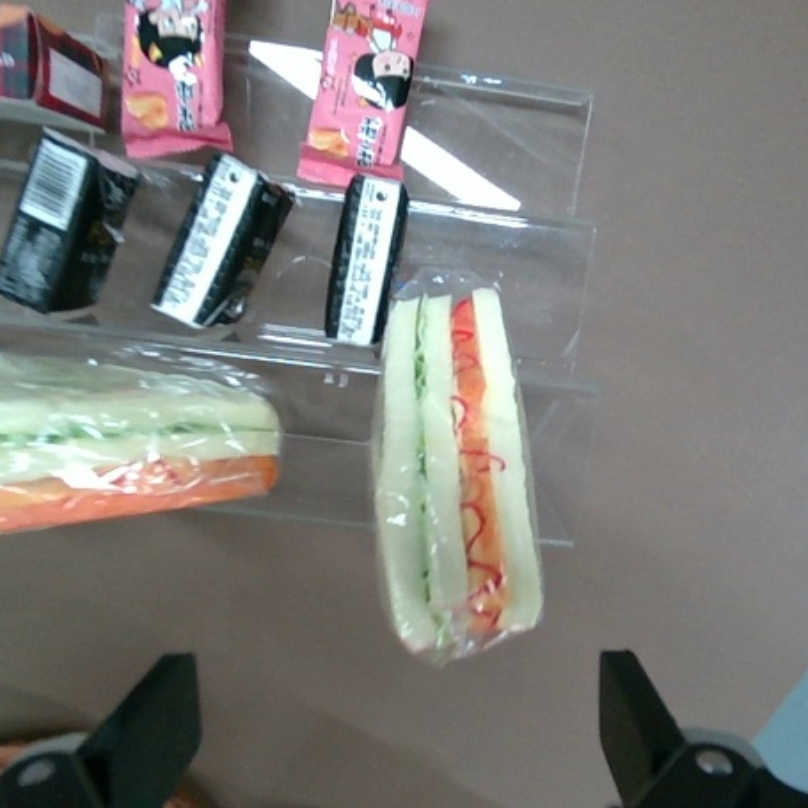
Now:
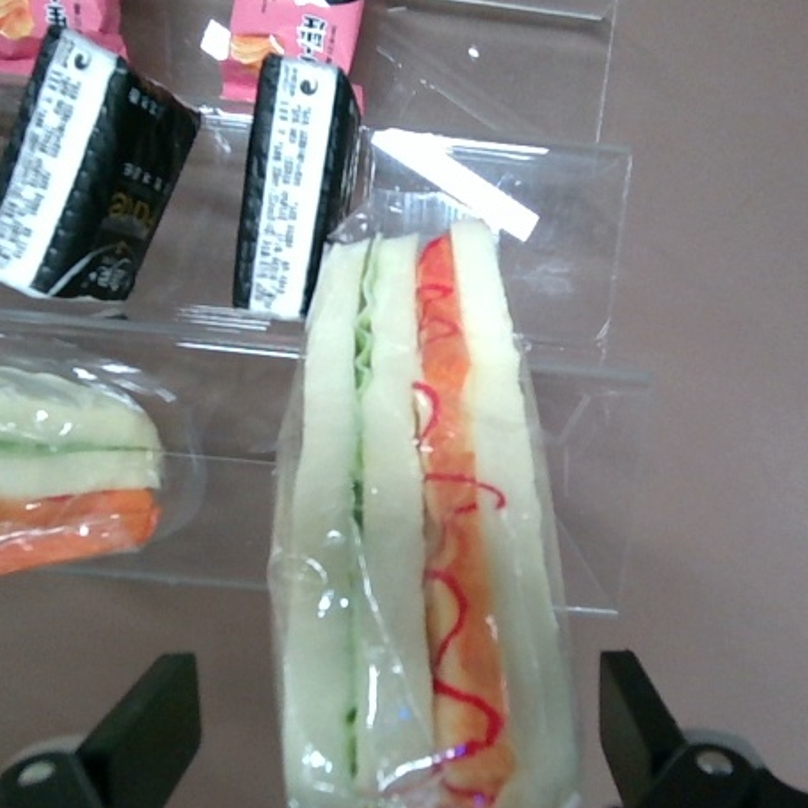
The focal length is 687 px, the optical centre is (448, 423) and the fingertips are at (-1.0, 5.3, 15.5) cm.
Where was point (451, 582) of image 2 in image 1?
[476, 508]
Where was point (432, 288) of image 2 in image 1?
[460, 333]
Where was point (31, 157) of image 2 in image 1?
[197, 236]
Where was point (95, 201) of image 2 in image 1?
[235, 265]
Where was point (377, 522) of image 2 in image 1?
[434, 476]
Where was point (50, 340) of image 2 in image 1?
[198, 355]
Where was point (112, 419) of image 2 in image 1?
[255, 411]
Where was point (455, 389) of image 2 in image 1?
[477, 401]
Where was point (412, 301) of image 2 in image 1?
[449, 341]
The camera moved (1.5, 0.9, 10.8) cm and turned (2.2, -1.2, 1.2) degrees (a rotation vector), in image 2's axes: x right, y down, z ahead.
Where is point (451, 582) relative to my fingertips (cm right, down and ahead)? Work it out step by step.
Same point in image 1: (476, 508)
Lens distortion: small
Corrected for the turn = (476, 508) rotated by (-2.2, 1.2, -1.2) degrees = (493, 534)
Parallax in y = 534 - 582 = -48 px
Pixels from centre = 534 - 423 = 111 px
Depth = (focal length * move down - pixels from centre * move ahead) / parallax = (687 * 0.9 - 111 * 10.8) / (-48) = (618.3 - 1198.8) / (-48) = -580.5 / (-48) = 12.1 cm
Right of the camera = (x - centre x) * depth / focal length = (451 - 448) * 12.1 / 687 = 0.1 cm
Down from the camera = (y - centre y) * depth / focal length = (582 - 423) * 12.1 / 687 = 2.8 cm
Offset = (right, down, depth) - fingertips = (0.1, 2.8, 12.1) - (-1.0, 5.3, 15.5) = (1.1, -2.5, -3.4) cm
Between the fingers? no
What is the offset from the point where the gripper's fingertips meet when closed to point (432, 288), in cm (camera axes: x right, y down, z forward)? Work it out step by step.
Same point in image 1: (460, 333)
Lens distortion: small
Corrected for the turn = (460, 333) rotated by (-2.2, 1.2, -1.2) degrees = (473, 359)
Parallax in y = 359 - 288 = 71 px
Pixels from centre = 359 - 423 = -64 px
Depth = (focal length * move down - pixels from centre * move ahead) / parallax = (687 * 0.9 - (-64) * 10.8) / 71 = (618.3 - (-691.2)) / 71 = 1309.5 / 71 = 18.4 cm
Right of the camera = (x - centre x) * depth / focal length = (432 - 448) * 18.4 / 687 = -0.4 cm
Down from the camera = (y - centre y) * depth / focal length = (288 - 423) * 18.4 / 687 = -3.6 cm
Offset = (right, down, depth) - fingertips = (-0.4, -3.6, 18.4) - (-1.0, 5.3, 15.5) = (0.6, -8.9, 2.9) cm
Between the fingers? no
